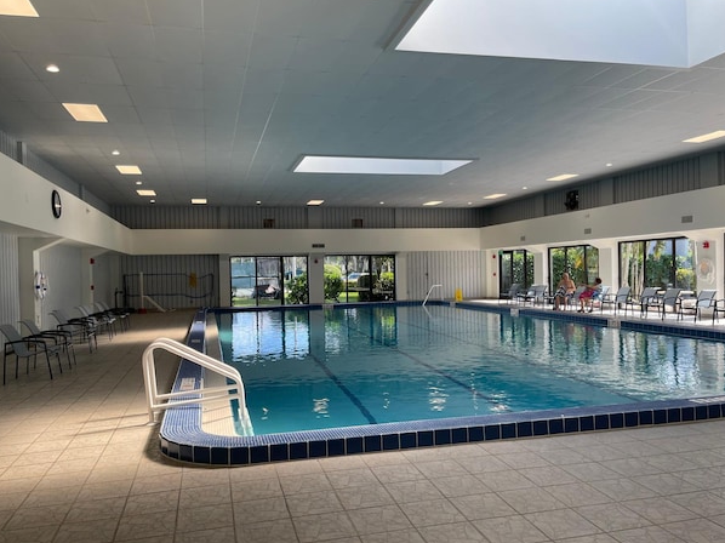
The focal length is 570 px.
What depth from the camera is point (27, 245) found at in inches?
387

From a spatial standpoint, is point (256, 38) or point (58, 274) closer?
point (256, 38)

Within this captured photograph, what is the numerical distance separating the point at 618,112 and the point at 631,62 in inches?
91.2

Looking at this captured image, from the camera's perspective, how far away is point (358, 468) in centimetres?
347

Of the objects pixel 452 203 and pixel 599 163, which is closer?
pixel 599 163

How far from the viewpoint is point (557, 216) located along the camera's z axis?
17029 millimetres

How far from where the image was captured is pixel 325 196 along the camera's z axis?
17568mm

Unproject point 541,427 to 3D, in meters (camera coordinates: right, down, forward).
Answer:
(1.29, 1.12, 4.07)

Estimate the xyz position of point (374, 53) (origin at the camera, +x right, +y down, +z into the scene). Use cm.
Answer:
(12, -228, 595)

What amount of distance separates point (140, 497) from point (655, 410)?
11.9ft

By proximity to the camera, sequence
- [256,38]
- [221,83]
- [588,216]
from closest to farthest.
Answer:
1. [256,38]
2. [221,83]
3. [588,216]

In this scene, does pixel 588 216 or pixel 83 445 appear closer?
pixel 83 445

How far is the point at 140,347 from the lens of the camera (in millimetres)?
9626

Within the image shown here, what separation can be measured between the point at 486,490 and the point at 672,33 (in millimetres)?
5861

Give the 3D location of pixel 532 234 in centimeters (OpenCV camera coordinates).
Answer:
(550, -119, 1829)

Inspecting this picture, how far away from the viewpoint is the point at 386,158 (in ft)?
38.5

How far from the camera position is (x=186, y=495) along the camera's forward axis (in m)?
3.10

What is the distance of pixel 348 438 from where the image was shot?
3.75m

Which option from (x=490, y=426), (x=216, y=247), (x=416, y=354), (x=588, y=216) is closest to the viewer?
(x=490, y=426)

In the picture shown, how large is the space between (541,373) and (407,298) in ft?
47.6

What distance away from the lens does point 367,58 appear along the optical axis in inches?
239

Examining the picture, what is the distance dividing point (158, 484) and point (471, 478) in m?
1.82

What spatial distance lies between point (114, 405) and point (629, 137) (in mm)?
9563
